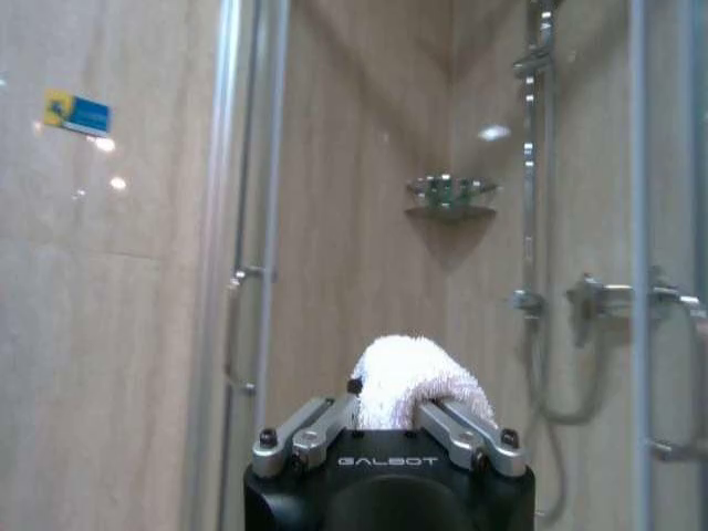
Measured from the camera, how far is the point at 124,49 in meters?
0.88

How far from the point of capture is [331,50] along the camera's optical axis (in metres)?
1.15

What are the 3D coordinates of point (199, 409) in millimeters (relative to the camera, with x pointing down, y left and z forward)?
(254, 386, 879)

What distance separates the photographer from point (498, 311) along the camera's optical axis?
3.703 ft

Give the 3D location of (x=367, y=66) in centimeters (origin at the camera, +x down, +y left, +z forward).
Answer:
(-51.8, -3.6, 121.3)

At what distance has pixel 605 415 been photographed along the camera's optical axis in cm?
83.6

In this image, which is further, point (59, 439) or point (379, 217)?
point (379, 217)

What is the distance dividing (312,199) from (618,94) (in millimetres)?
824

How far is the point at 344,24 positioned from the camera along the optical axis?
3.849 ft

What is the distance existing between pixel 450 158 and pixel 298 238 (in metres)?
0.66

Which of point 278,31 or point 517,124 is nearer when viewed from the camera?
point 278,31

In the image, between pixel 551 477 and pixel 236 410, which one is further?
pixel 551 477

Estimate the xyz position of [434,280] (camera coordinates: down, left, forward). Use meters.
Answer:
(0.023, -0.280, 1.311)

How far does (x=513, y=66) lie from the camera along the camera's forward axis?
1.08 meters

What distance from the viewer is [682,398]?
1.359 feet

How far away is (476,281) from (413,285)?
212 millimetres

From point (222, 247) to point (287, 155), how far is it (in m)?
0.28

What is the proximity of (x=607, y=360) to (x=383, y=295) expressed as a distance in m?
0.63

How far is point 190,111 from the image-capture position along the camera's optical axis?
941 millimetres

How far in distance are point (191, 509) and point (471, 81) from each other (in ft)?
4.39

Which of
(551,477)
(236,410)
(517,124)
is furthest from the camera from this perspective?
(517,124)

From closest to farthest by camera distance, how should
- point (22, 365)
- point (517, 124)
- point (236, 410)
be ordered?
1. point (236, 410)
2. point (22, 365)
3. point (517, 124)

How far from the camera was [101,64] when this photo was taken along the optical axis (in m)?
0.85
